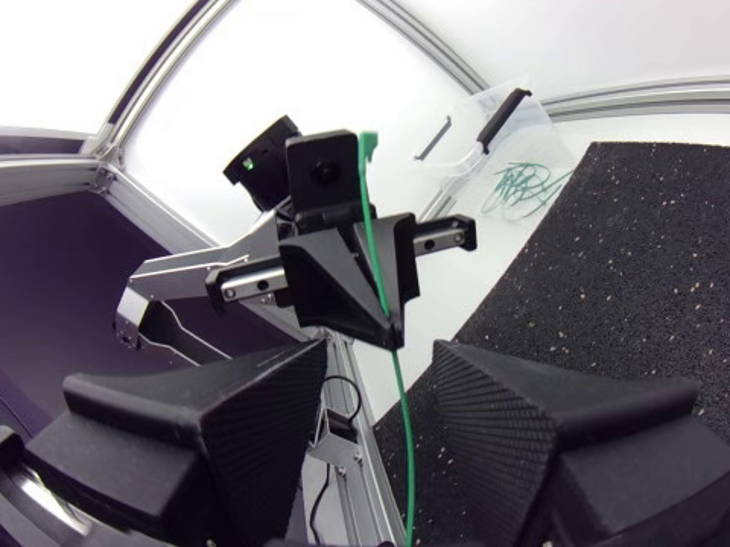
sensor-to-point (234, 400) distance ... 61 mm
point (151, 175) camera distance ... 704 mm
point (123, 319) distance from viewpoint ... 369 mm
